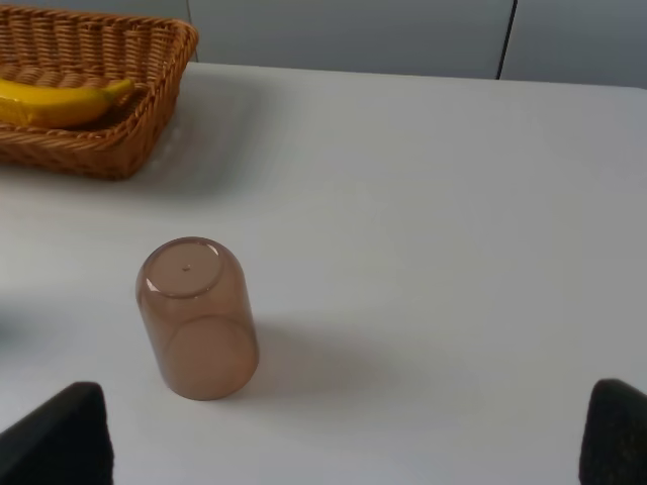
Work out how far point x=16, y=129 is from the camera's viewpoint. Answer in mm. 492 millimetres
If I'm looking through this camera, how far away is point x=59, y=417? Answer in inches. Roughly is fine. 4 inches
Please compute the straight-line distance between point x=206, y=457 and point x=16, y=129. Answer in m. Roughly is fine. 0.30 metres
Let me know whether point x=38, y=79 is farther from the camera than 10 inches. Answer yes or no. yes
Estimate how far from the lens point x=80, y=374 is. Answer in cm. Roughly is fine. 42 centimetres
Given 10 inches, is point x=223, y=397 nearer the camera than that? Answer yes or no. no
